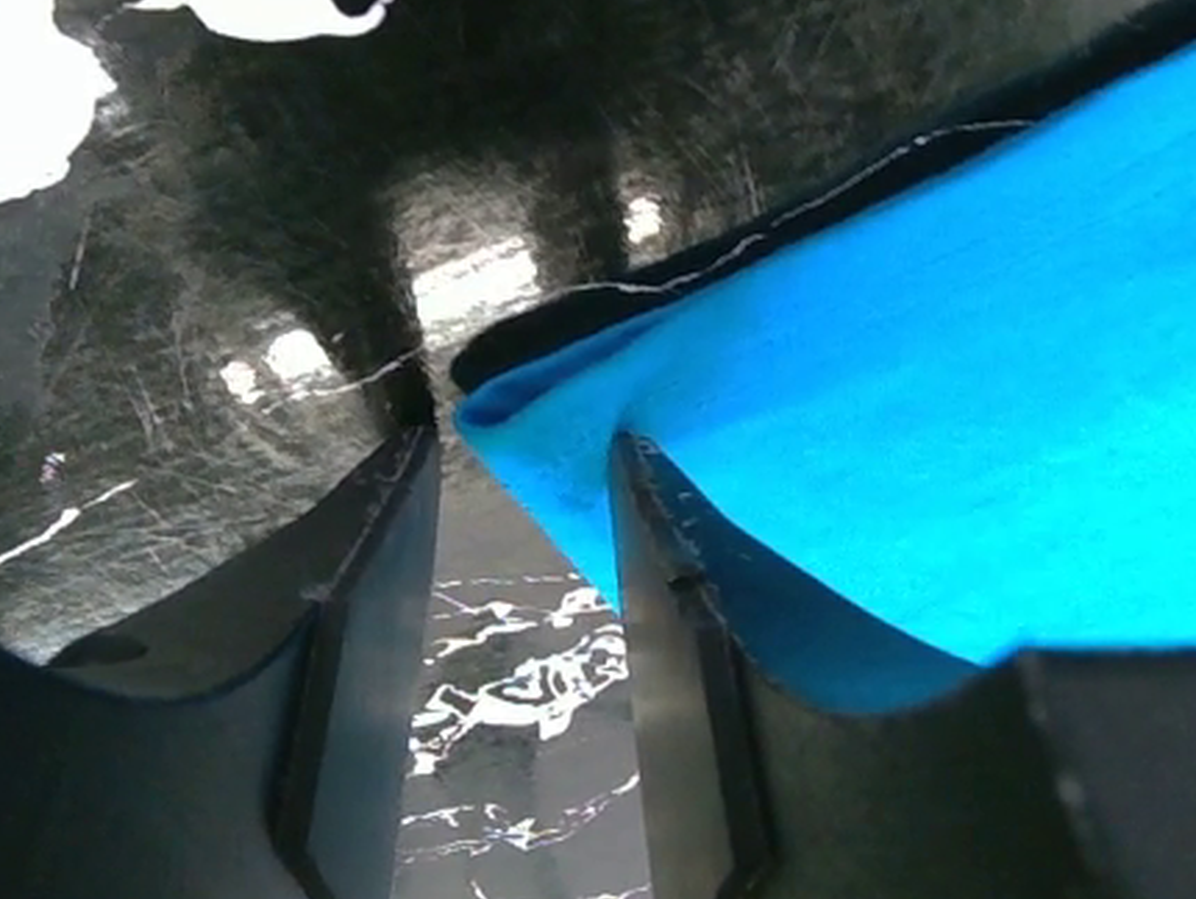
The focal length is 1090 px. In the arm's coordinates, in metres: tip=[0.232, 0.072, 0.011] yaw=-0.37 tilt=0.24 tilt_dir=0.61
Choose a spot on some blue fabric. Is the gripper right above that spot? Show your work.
Blue fabric: pixel (1080, 393)
Going straight down, the gripper lands at: (516, 451)
Offset right in the picture: about 0.086 m
Offset up in the picture: about 0.000 m
Picture right, in the arm's axes = (cos(yaw), sin(yaw)) = (cos(-0.37), sin(-0.37)) = (0.932, -0.362)
Picture up, in the arm's axes = (-sin(yaw), cos(yaw)) = (0.362, 0.932)
Move = offset right * picture right + offset up * picture up = 0.086 * (0.932, -0.362) + 0.000 * (0.362, 0.932) = (0.080, -0.031) m
Goal = tip + move = (0.232, 0.072) + (0.080, -0.031) = (0.312, 0.041) m
Length of the move = sqrt(0.080^2 + (-0.031)^2) = 0.086 m
Lined up (within 0.02 m)? 0.086 >= 0.02, so no
